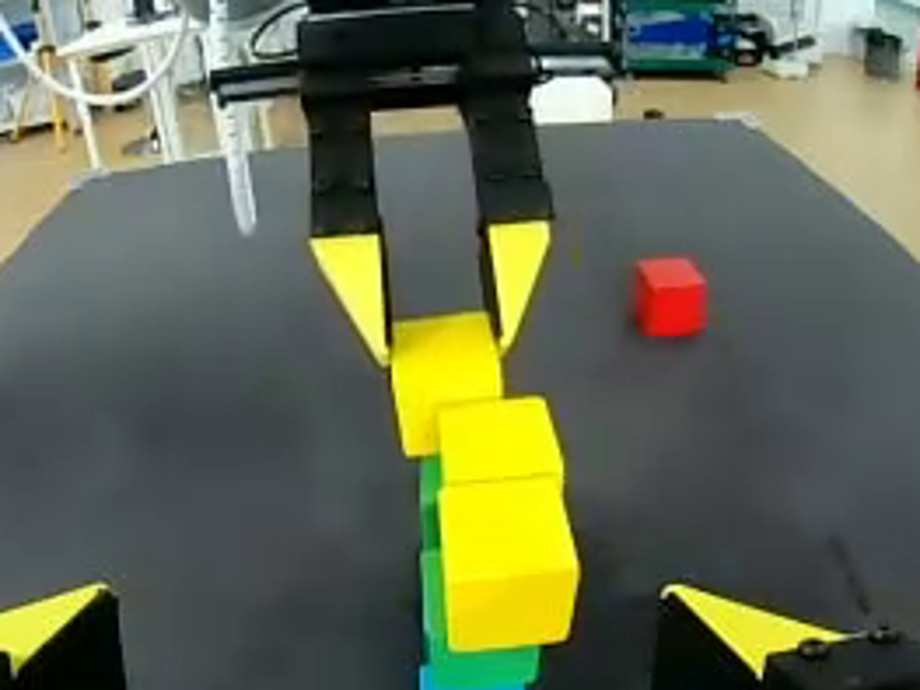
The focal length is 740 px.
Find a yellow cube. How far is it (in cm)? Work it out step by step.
Location: (505, 530)
Opposite edges: (442, 569), (575, 559)
Apparent span = √((575 - 442)² + (569 - 559)²) = 133 px
Physical span ≈ 2.9 cm
Depth = focal length × physical span / apparent span = 740 × 2.9 / 133 = 16.1 cm
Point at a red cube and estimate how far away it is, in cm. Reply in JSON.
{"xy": [666, 285], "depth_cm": 36.7}
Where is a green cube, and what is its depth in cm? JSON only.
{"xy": [456, 670], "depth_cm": 18.7}
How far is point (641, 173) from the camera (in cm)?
56.7
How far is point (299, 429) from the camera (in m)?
0.342
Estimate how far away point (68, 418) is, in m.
0.360
